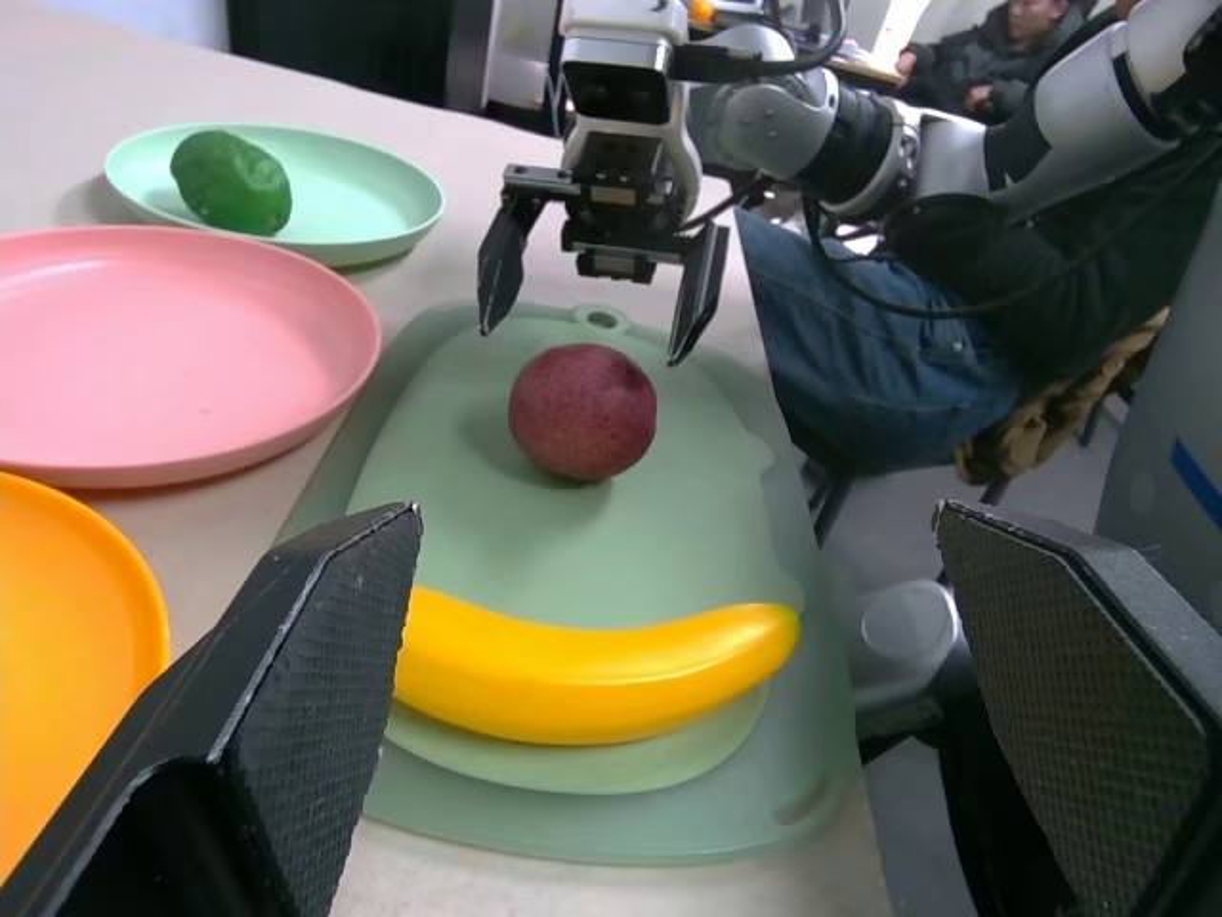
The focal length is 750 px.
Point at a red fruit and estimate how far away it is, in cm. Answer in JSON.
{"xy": [583, 402], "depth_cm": 30.0}
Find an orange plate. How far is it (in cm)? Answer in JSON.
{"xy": [83, 610], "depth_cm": 21.3}
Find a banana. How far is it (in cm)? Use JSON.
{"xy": [489, 673], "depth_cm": 20.6}
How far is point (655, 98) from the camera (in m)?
0.294
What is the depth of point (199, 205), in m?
0.418
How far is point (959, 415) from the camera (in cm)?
90.4
